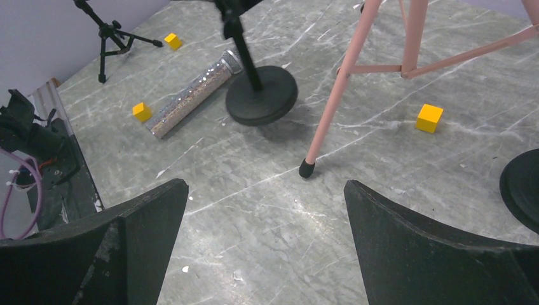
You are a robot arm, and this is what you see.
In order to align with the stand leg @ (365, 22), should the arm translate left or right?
right
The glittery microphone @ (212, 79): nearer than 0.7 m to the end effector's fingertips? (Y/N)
Y
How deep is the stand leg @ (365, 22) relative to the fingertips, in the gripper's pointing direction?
about 18.8 cm
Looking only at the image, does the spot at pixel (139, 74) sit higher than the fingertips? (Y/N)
Y
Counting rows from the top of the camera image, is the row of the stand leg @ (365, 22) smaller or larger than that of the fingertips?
smaller
